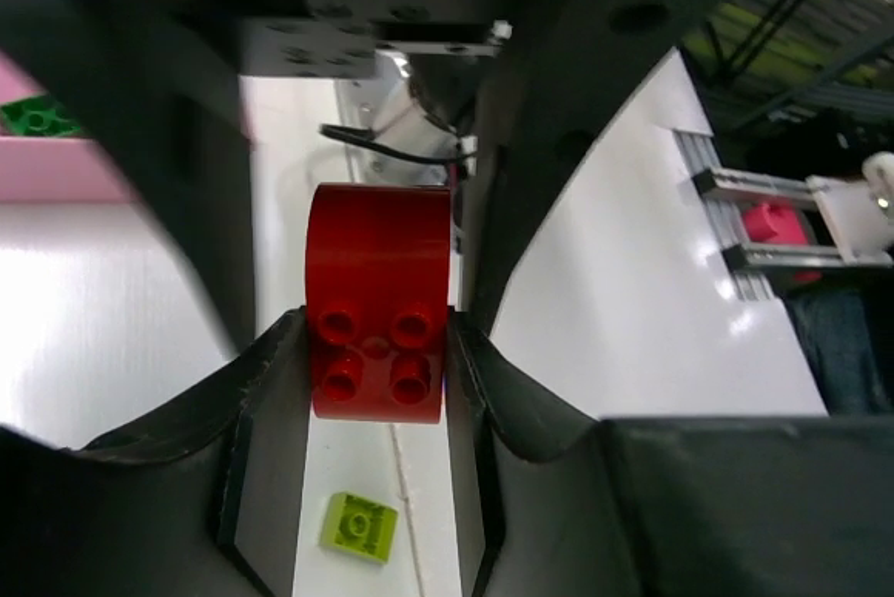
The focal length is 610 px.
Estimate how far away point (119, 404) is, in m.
0.351
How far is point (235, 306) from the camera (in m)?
0.148
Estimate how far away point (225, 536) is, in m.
0.072
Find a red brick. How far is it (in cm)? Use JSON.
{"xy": [378, 259], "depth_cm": 13.3}
